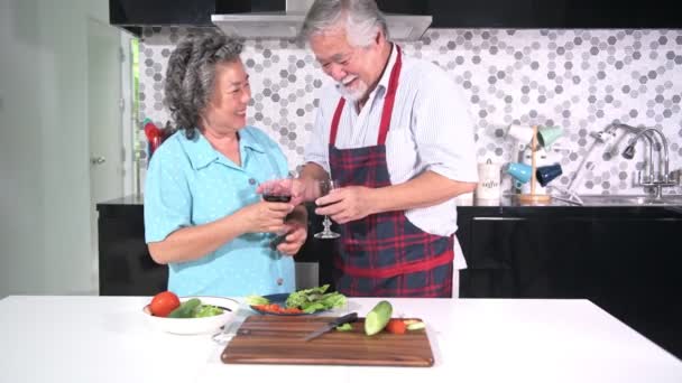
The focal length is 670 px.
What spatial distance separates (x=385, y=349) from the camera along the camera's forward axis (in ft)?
4.79

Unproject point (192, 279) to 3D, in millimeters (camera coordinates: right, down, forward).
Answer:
(-461, 273, 2088)

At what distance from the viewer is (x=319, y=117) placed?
259 cm

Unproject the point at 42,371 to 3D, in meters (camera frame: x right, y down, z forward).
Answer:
(-0.61, 0.37, 1.37)

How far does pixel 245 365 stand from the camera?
4.63 ft

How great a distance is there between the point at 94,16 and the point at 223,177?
4.58 m

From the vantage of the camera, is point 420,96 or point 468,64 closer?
point 420,96

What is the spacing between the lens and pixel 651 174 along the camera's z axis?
4062 millimetres

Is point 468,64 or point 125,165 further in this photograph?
point 125,165

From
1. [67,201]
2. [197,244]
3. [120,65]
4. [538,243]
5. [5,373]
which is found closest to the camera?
[5,373]

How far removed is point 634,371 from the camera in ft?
4.54

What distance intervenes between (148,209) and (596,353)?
4.27ft

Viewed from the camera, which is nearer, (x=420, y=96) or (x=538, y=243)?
(x=420, y=96)

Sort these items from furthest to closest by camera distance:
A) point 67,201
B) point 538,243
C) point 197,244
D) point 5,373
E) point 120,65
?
point 120,65
point 67,201
point 538,243
point 197,244
point 5,373

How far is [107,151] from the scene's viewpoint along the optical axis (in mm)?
6371

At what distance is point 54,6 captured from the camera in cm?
521

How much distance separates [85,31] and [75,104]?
0.69 meters

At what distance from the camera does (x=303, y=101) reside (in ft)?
13.5

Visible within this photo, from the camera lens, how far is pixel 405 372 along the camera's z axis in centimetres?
138

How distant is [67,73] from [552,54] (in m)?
3.78

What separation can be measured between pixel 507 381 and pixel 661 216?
255 centimetres

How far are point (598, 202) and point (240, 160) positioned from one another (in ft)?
7.73

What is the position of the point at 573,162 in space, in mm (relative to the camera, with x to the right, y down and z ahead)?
(1428, -175, 4129)
